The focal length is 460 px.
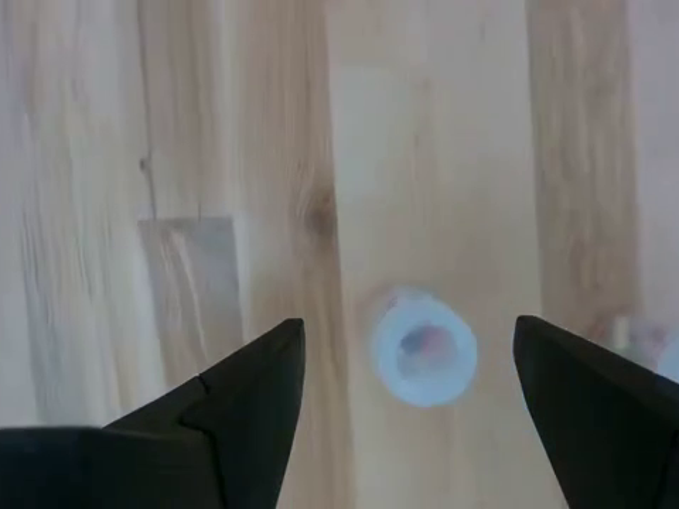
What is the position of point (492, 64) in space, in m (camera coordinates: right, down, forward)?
(0.067, -0.083, 0.197)

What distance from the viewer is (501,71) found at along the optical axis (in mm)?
197

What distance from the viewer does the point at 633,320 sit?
19.7cm

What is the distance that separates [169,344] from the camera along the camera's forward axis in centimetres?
19.8

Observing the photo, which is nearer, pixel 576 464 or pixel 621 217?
pixel 576 464

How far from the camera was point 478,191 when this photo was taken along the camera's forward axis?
0.20 meters

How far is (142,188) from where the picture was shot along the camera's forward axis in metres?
0.20

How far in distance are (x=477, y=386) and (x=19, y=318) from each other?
19.7cm

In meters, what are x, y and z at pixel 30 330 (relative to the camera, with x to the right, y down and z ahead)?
(-0.129, 0.032, 0.198)

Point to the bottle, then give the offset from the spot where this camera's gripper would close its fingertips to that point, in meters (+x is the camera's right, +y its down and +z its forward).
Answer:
[423,347], offset (0.020, 0.020, 0.090)

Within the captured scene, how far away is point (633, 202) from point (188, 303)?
20.0cm

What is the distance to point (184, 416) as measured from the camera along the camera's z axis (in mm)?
63

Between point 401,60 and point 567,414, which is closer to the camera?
point 567,414

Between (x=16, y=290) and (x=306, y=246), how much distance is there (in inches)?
4.79

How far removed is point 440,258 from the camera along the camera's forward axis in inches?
7.78

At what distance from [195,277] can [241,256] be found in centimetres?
2.1

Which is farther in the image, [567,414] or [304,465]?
[304,465]

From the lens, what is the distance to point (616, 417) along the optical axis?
6.7 cm
